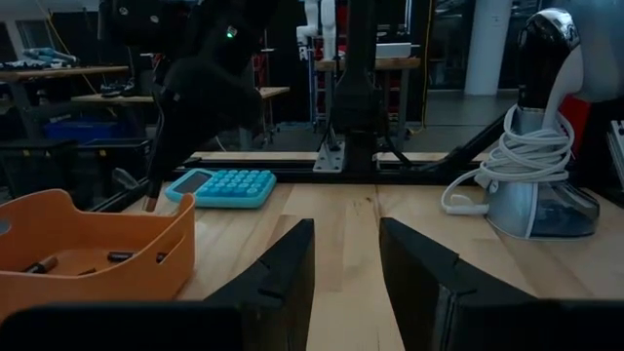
| gripper lateral delta to the orange bin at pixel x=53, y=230 | Left by 310 millimetres |
| L/R offset from the jaws to the blue calculator | Left by 146 millimetres |
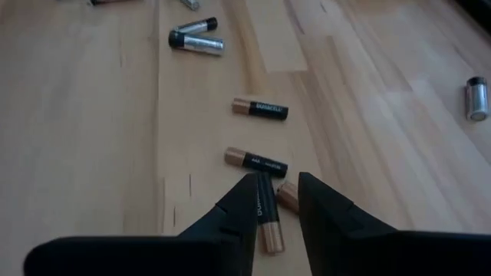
| gripper lateral delta to the black-and-copper battery at pixel x=239, y=158 | Left by 15 millimetres |
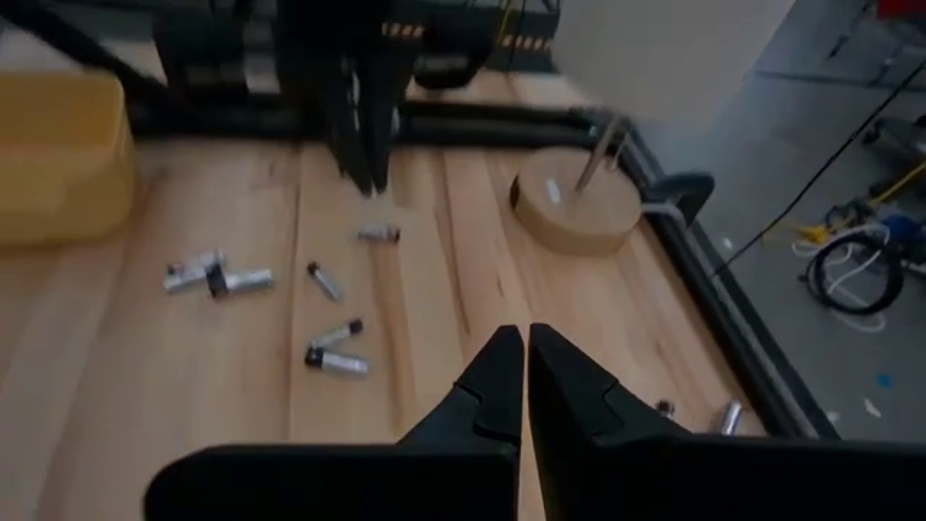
| gripper lateral delta to the black-and-copper battery at pixel x=326, y=281 | Left by 133 millimetres |
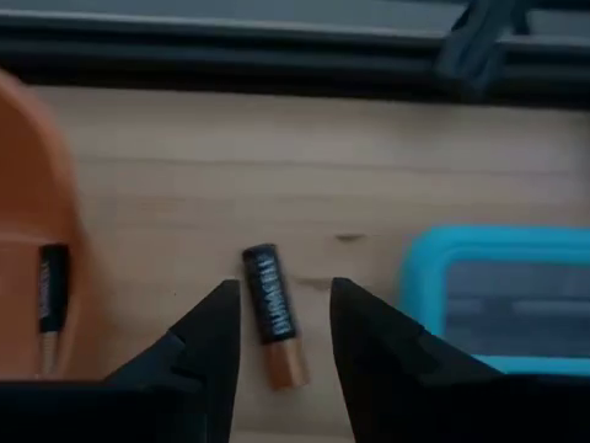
| gripper lateral delta to the black-and-copper battery | Right by 3 millimetres |
